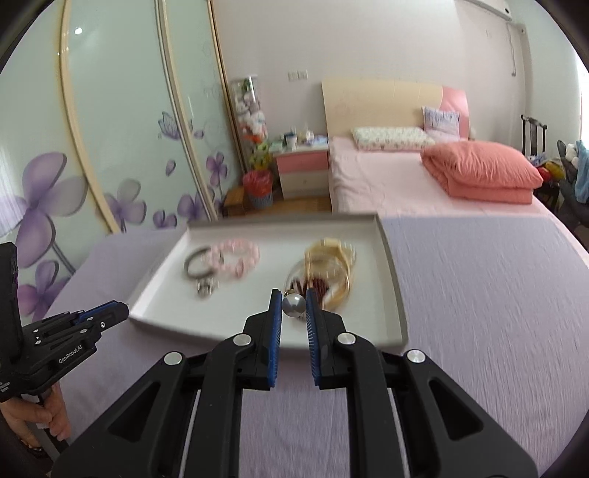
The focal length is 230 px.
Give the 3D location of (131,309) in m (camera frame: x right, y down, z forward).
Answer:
(-0.216, 0.095, 0.234)

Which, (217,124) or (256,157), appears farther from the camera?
(256,157)

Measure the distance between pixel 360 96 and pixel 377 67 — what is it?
360mm

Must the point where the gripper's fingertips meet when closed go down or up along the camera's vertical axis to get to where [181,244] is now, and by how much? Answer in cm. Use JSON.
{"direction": "up", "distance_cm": 2.6}

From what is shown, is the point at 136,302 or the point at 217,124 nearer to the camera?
the point at 136,302

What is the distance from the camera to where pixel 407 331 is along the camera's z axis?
16.3 centimetres

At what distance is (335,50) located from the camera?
1.484m

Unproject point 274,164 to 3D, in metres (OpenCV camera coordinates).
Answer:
(-0.178, -0.682, 2.009)

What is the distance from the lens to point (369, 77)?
1.591 m

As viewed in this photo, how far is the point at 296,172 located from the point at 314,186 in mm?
202

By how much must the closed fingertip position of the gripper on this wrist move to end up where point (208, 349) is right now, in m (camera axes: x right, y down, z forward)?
(-0.093, 0.083, 0.081)

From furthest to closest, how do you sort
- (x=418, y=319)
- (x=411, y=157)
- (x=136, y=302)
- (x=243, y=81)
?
(x=243, y=81), (x=411, y=157), (x=136, y=302), (x=418, y=319)

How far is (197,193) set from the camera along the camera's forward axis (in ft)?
4.789

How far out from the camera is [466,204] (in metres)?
0.877

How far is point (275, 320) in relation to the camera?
93 millimetres

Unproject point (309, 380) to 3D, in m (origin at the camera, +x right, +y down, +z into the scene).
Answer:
(0.014, 0.128, 0.176)

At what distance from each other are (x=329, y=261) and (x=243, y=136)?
6.448 ft

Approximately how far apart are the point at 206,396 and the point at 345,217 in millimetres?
311

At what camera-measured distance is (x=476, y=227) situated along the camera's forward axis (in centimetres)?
30.3

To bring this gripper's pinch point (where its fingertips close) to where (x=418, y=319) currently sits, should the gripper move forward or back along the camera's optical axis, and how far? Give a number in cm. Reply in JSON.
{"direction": "forward", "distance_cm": 7.5}

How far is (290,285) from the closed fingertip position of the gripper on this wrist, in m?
0.142

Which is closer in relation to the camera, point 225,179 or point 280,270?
point 280,270

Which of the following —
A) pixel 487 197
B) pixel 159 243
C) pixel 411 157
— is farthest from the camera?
pixel 411 157

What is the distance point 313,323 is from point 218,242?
302 millimetres

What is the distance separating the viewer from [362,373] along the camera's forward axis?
0.060 metres

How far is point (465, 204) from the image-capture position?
2.881ft

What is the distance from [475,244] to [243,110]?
1.977 metres
